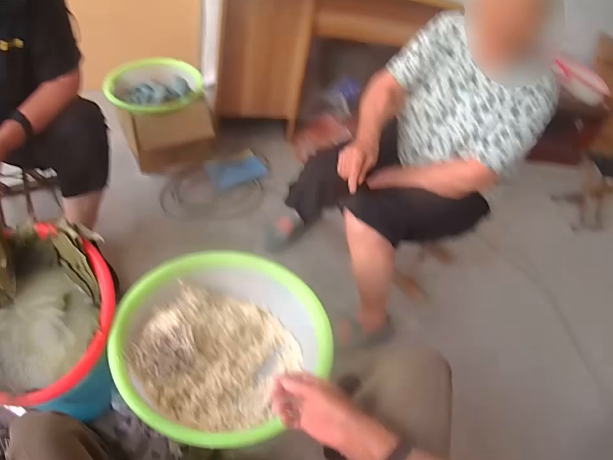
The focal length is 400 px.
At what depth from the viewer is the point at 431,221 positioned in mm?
900

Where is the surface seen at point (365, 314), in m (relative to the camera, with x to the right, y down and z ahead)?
(0.149, 0.211, 0.973)

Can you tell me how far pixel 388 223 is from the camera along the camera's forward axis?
89.5 cm

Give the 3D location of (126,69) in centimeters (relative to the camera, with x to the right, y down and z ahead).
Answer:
(-71.5, -64.1, 137.0)

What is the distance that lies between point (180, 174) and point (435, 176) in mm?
879

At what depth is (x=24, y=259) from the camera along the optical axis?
26.07 inches

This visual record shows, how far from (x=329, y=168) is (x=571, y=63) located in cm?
142.0

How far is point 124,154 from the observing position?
4.181ft

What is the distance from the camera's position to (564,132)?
2192mm

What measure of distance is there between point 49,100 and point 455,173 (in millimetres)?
921

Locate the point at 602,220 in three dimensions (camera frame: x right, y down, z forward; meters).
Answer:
(1.599, -0.045, 1.691)

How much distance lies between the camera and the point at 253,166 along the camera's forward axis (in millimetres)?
1487

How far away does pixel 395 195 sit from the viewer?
901mm

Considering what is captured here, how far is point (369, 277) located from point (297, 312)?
0.844 feet

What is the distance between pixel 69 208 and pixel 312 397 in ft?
2.57

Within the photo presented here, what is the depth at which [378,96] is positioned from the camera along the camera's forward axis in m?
0.90

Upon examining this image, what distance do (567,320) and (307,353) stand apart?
1.18m

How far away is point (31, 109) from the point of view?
672 mm
